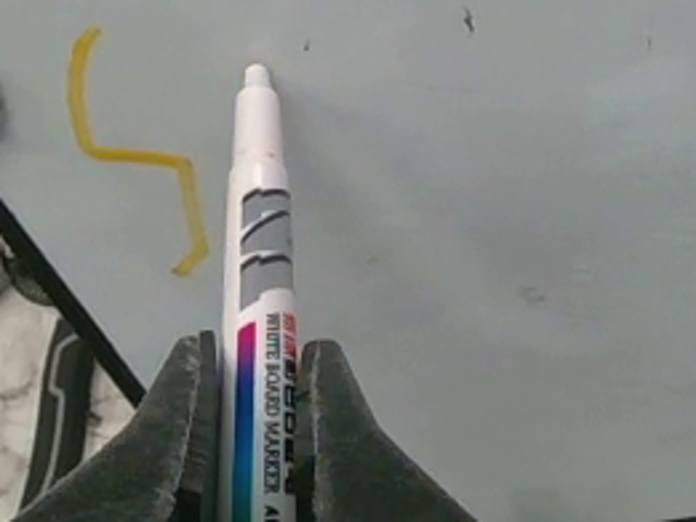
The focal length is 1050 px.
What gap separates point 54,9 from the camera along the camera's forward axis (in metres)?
0.179

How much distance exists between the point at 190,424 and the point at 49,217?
11.3cm

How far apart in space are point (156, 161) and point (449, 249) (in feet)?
0.200

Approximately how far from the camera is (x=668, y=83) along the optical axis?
0.183 m

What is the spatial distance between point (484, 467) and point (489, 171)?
9.6 centimetres

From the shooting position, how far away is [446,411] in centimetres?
24.9

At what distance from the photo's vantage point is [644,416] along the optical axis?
24.8 centimetres

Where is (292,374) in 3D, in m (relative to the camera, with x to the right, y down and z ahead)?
(-0.007, 0.014, 0.134)

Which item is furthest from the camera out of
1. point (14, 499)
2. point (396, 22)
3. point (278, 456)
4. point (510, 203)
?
point (14, 499)

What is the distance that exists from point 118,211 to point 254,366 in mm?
88

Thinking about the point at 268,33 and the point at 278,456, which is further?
the point at 268,33

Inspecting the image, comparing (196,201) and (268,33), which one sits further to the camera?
(196,201)

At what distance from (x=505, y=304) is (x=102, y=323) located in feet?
0.291

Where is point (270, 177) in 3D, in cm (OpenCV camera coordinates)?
(-1.2, -1.3, 16.2)

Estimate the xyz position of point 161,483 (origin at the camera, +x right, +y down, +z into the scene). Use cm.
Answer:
(-1.7, 2.0, 9.5)

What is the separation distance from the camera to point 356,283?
0.220 meters

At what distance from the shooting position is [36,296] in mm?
408

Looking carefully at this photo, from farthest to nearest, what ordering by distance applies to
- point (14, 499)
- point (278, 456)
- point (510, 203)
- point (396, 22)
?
point (14, 499) → point (510, 203) → point (396, 22) → point (278, 456)

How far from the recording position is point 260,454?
119 mm

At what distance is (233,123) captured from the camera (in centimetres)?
19.4

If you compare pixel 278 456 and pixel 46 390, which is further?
pixel 46 390

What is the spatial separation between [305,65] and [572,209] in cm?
6.0

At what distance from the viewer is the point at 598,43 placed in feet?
0.584
